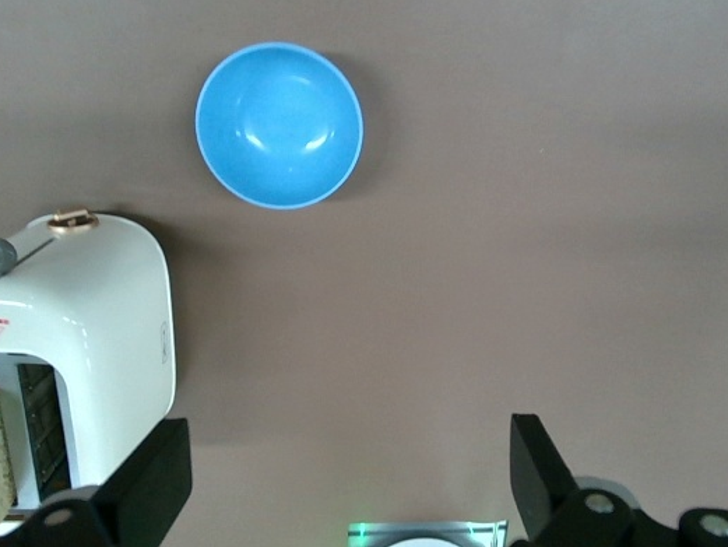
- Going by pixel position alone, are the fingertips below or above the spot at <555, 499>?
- above
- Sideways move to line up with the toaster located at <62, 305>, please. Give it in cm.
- 21.6 centimetres left
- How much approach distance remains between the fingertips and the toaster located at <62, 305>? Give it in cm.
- 20.9 centimetres
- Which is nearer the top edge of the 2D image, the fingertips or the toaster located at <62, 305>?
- the toaster located at <62, 305>
